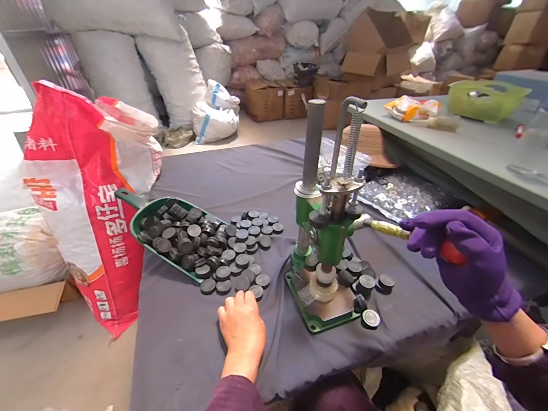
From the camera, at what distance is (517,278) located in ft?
1.853

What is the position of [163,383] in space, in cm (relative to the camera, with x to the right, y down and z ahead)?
(-18.2, 29.2, 40.0)

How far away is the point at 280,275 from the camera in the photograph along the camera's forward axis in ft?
1.896

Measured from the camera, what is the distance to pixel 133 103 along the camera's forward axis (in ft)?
7.997

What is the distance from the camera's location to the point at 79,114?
675mm

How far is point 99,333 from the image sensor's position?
0.964 meters

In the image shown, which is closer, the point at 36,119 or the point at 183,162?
the point at 36,119

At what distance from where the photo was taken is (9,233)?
95.0cm

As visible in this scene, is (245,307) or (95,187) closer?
(245,307)

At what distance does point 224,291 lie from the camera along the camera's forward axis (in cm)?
54.2

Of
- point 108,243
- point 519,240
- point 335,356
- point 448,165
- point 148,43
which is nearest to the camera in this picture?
point 335,356

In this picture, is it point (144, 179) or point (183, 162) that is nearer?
point (144, 179)

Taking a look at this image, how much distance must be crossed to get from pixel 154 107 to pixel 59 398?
7.827 feet

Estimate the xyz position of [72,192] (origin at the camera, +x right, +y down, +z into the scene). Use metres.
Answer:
(-0.625, -0.039, 0.757)

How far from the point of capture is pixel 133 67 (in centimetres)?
232.5

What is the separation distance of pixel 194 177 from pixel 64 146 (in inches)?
15.99

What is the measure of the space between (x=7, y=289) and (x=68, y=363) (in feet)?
1.249

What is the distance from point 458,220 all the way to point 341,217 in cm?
15.6

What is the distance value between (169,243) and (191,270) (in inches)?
3.25

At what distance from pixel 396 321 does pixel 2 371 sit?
4.316 feet

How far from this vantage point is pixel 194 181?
3.227ft

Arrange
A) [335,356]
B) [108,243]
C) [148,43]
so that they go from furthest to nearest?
[148,43]
[108,243]
[335,356]

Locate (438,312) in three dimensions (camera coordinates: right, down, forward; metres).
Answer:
(0.342, 0.223, 0.507)
